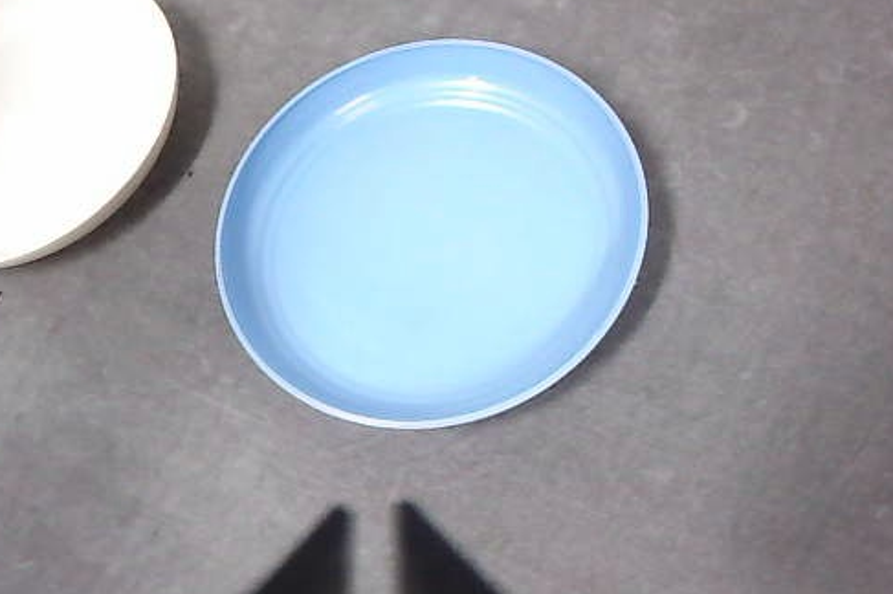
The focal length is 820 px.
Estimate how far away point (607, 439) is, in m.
0.35
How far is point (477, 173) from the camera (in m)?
0.41
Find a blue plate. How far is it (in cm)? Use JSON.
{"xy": [435, 220], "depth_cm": 40.1}
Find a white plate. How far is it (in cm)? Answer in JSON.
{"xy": [15, 123], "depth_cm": 49.0}
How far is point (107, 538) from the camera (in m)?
0.38
